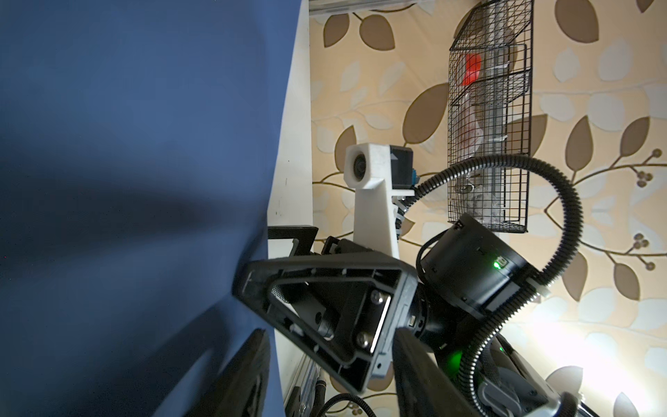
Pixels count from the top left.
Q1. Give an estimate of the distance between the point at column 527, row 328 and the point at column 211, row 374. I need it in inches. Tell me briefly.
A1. Around 27.9 inches.

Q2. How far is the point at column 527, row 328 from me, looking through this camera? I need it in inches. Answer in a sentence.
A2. Its depth is about 21.5 inches.

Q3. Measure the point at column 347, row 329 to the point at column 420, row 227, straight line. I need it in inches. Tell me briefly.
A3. Straight line: 18.7 inches.

